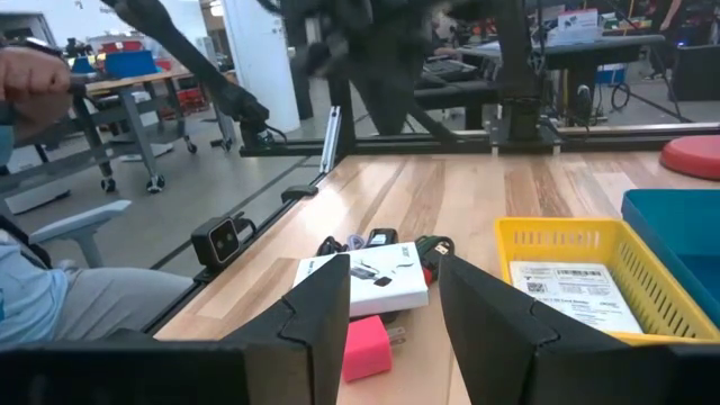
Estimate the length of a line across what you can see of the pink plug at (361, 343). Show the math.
Physical span ≈ 3.9 cm
Opposite edges: (355, 321), (371, 374)
Span in the image = √((371 − 355)² + (374 − 321)²) = 55 px
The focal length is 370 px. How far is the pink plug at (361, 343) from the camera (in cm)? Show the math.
Depth = focal length × physical span ÷ span in the image = 370 × 3.9 ÷ 55 = 26.2 cm
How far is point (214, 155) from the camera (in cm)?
399.2
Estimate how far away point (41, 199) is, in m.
3.23
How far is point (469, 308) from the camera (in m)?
0.08
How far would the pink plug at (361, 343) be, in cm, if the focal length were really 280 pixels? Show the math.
Depth = focal length × physical span ÷ span in the image = 280 × 3.9 ÷ 55 = 19.9 cm
